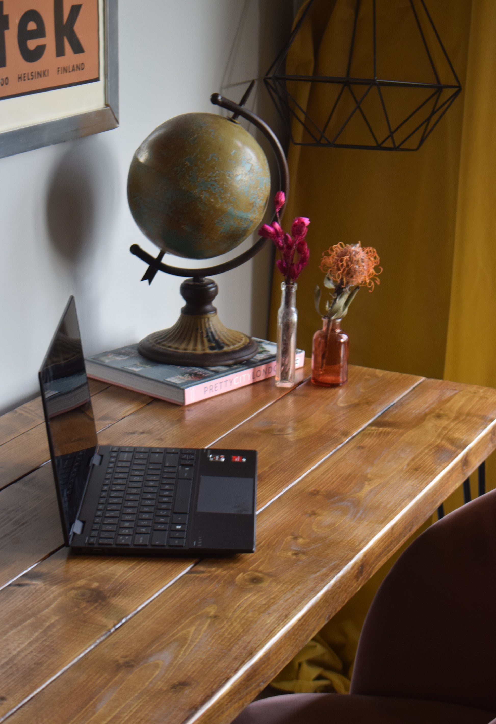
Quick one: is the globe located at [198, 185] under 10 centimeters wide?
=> No
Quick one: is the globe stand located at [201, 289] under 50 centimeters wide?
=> Yes
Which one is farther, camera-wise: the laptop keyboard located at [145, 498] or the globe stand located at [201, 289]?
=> That's the globe stand.
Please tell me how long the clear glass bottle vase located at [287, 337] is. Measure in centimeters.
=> It comes to about 14.7 centimeters.
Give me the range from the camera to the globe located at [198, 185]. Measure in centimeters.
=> That's 147.3 centimeters.
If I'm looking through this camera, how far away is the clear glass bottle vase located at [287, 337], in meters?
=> Somewhere near 1.566 meters.
